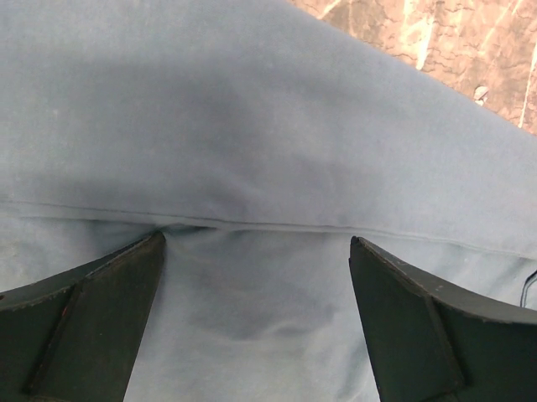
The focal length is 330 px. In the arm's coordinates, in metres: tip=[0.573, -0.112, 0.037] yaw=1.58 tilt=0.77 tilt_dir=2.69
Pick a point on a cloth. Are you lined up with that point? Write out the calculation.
Cloth: at (236, 127)
Where the gripper would land if lowered straight down: (235, 226)
Gap right in the image ≈ 0.000 m
Gap up in the image ≈ 0.051 m
Image right, in the arm's axes = (cos(yaw), sin(yaw)) = (cos(1.58), sin(1.58)) = (-0.009, 1.000)
Image up, in the arm's axes = (-sin(yaw), cos(yaw)) = (-1.000, -0.009)
Move = gap right * image right + gap up * image up = 0.000 * (-0.009, 1.000) + 0.051 * (-1.000, -0.009) = (-0.051, 0.000) m
Target = tip + move = (0.573, -0.112) + (-0.051, 0.000) = (0.522, -0.112) m
Distance to move = sqrt((-0.051)^2 + 0.000^2) = 0.051 m
Lined up (within 0.02 m)? 0.051 >= 0.02, so no
